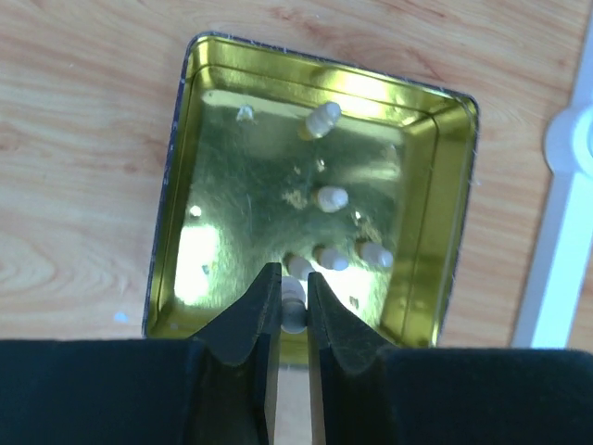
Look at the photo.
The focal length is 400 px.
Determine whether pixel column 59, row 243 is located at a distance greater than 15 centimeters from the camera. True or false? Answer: true
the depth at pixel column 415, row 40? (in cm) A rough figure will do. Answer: about 28 centimeters
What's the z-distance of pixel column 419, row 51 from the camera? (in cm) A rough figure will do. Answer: about 28 centimeters
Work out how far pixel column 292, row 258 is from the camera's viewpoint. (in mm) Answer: about 270 millimeters
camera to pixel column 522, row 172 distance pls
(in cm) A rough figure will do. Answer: about 30 centimeters
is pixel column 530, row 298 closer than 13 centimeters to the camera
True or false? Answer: false
